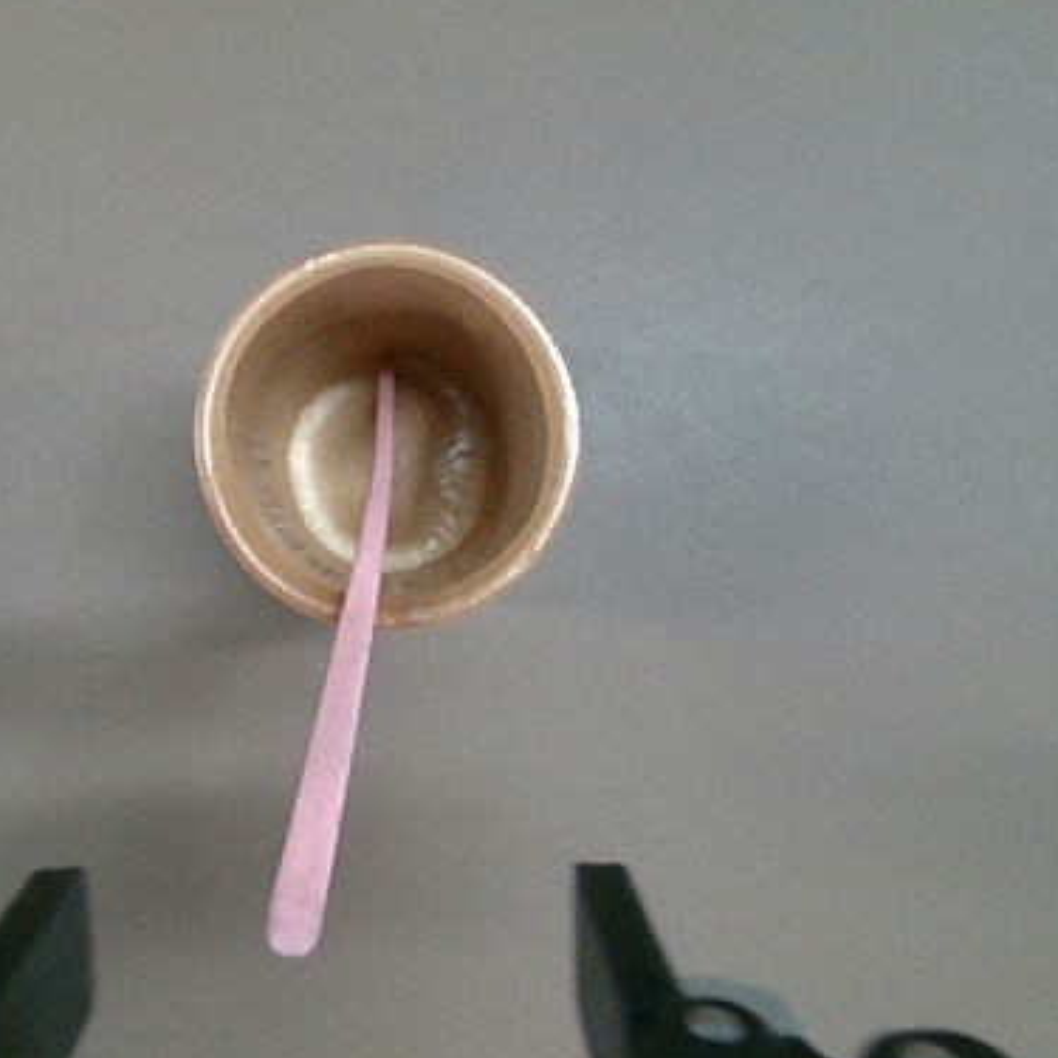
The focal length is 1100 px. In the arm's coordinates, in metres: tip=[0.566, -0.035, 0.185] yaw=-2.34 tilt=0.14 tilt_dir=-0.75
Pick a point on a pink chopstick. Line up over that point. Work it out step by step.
Pink chopstick: at (303, 878)
Spot straight below the gripper: (329, 906)
Error right in the image ≈ -0.003 m
Error up in the image ≈ 0.006 m
Image right, in the arm's axes = (cos(yaw), sin(yaw)) = (cos(-2.34), sin(-2.34)) = (-0.696, -0.718)
Image up, in the arm's axes = (-sin(yaw), cos(yaw)) = (0.718, -0.696)
Move = error right × image right + error up × image up = -0.003 × (-0.696, -0.718) + 0.006 × (0.718, -0.696) = (0.006, -0.002) m
Goal = tip + move = (0.566, -0.035) + (0.006, -0.002) = (0.572, -0.037) m
Distance to move = √(0.006² + (-0.002)²) = 0.006 m
Lined up to begin with (within 0.02 m)? 0.006 < 0.02, so yes
